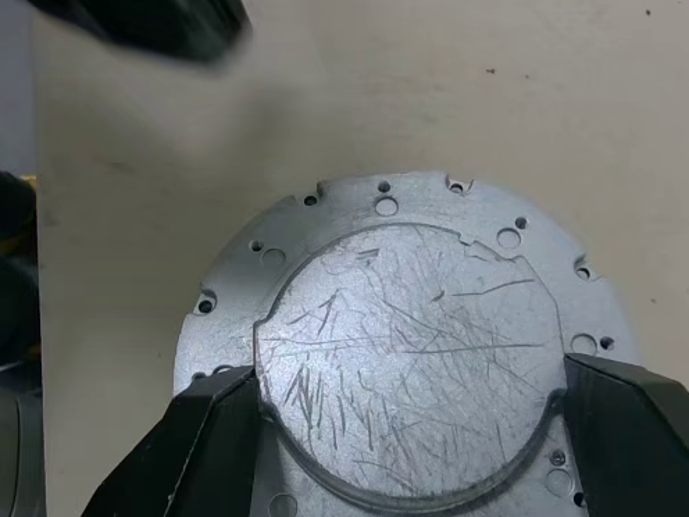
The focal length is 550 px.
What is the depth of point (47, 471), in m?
0.13
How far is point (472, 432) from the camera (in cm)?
9.2
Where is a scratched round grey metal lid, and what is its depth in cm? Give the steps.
Position in the image: (411, 387)
Edge pixels: (178, 338), (570, 437)
Size in pixels = √((570 − 178)² + (437 − 338)²) = 404 px
True size ≈ 7.4 cm
Distance from the camera = focal length × true size / size in pixels = 550 × 7.4 / 404 = 10.1 cm
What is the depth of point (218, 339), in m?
0.10
